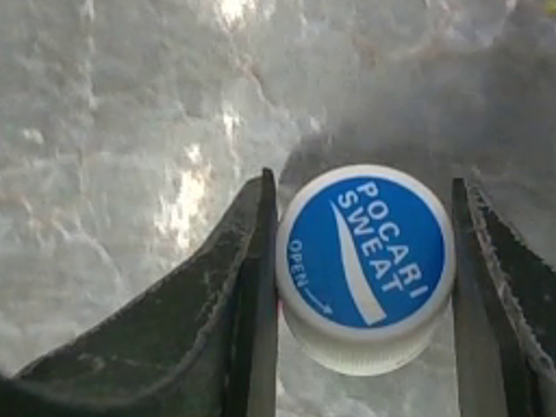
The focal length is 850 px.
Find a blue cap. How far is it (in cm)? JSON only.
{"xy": [365, 253], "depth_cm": 12.6}
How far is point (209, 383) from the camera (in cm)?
6.9
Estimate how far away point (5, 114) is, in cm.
16.4
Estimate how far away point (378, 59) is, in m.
0.150
